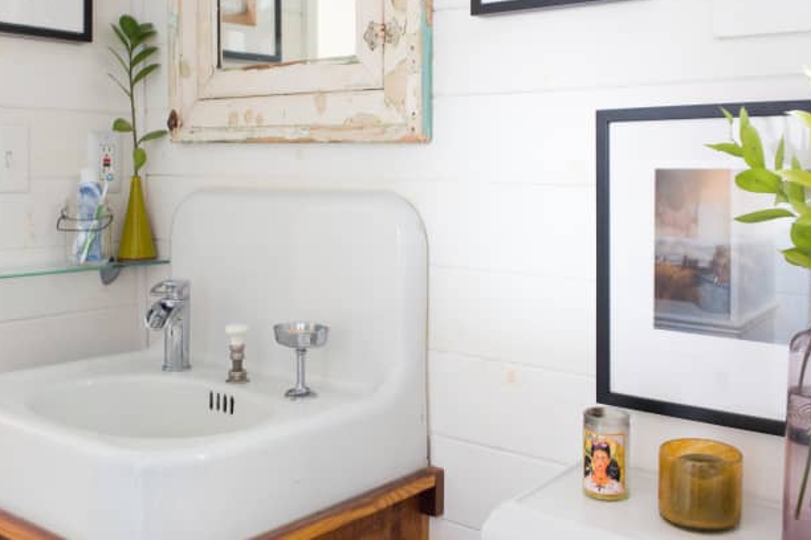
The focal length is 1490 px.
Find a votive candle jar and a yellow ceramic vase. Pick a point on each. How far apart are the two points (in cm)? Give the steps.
Votive candle jar: pixel (606, 453), depth: about 177.2 cm
Yellow ceramic vase: pixel (137, 226), depth: about 248.9 cm
Offset in the image plane: about 73.0 cm
Depth offset = 248.9 - 177.2 = 71.7 cm
Straight-line distance = sqrt(offset in the image plane^2 + depth offset^2) = sqrt(73.0^2 + 71.7^2) = 102.3 cm
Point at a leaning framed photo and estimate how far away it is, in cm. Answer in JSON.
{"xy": [692, 268], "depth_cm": 183.4}
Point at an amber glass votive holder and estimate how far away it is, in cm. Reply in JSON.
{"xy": [701, 485], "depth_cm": 167.5}
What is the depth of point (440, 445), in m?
2.13
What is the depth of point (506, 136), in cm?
202.2
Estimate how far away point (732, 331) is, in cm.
180.4
